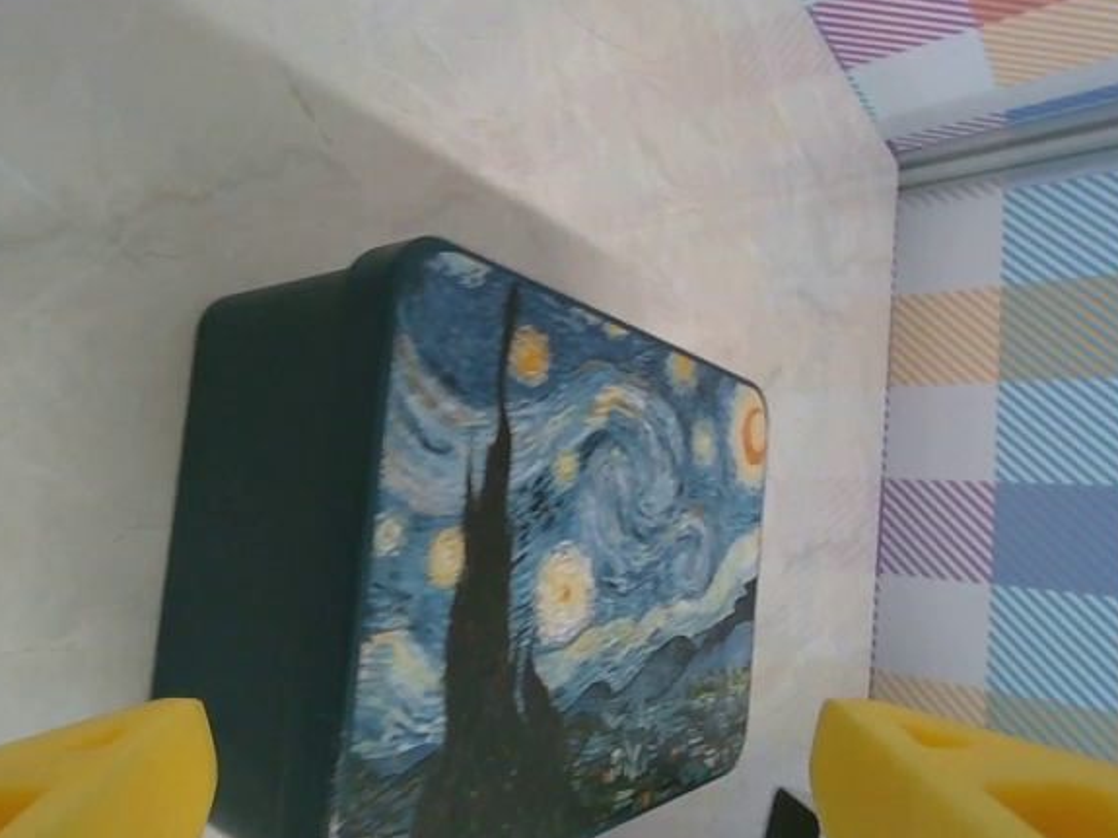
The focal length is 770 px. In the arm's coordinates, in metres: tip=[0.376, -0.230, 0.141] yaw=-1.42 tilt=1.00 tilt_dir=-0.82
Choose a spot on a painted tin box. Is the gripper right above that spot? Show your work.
Painted tin box: pixel (463, 560)
Going straight down, the gripper lands at: (81, 628)
Error right in the image: about 0.040 m
Error up in the image: about 0.016 m
Image right, in the arm's axes = (cos(yaw), sin(yaw)) = (cos(-1.42), sin(-1.42)) = (0.150, -0.989)
Image up, in the arm's axes = (-sin(yaw), cos(yaw)) = (0.989, 0.150)
Move = error right * image right + error up * image up = 0.040 * (0.150, -0.989) + 0.016 * (0.989, 0.150) = (0.022, -0.037) m
Goal = tip + move = (0.376, -0.230) + (0.022, -0.037) = (0.398, -0.267) m
Distance to move = sqrt(0.022^2 + (-0.037)^2) = 0.043 m
Lined up (within 0.02 m)? 0.043 >= 0.02, so no
